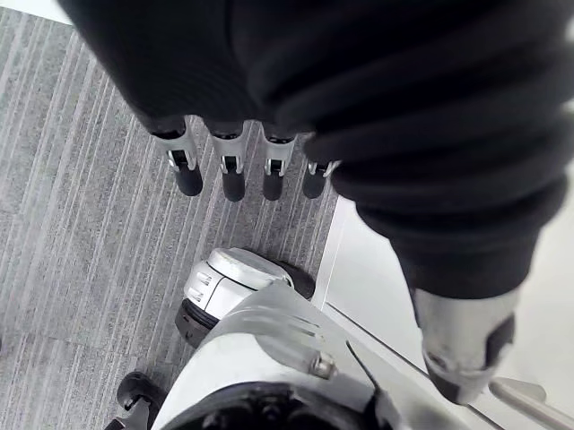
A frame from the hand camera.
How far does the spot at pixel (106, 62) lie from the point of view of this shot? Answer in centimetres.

6.1cm

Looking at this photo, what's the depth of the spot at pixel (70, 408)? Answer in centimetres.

53.3cm

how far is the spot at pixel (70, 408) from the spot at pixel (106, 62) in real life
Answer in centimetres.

74.6cm

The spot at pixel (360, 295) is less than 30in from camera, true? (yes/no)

yes

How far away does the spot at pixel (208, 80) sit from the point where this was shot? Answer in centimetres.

5.9cm

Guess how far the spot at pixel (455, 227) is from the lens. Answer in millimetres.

60mm

